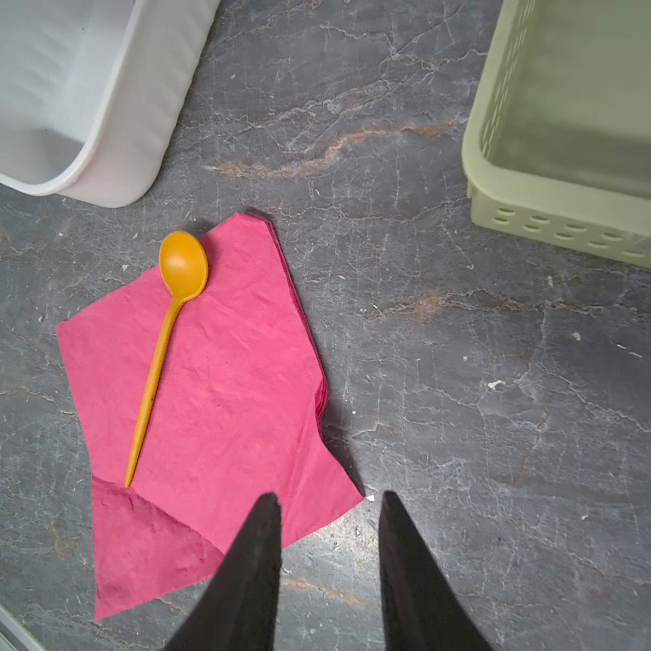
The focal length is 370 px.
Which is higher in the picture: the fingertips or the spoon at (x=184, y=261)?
In the picture, the spoon at (x=184, y=261) appears higher than the fingertips.
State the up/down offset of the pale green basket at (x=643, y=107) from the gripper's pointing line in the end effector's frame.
9.1 cm up in the tool frame.
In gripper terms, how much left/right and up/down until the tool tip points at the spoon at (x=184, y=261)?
9.5 cm left and 0.4 cm up should do it.
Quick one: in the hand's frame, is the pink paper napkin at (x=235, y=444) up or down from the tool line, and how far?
For the arm to point straight at the pink paper napkin at (x=235, y=444), its up/down shift in the gripper's frame is 9.3 cm down.
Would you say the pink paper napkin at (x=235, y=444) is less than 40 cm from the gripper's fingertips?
yes
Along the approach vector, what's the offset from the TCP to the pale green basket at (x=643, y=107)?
15.0 cm in the pointing direction.
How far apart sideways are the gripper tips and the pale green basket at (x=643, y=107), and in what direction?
16.6 cm right.
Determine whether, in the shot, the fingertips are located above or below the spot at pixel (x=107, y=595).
In the shot, the fingertips are above the spot at pixel (x=107, y=595).
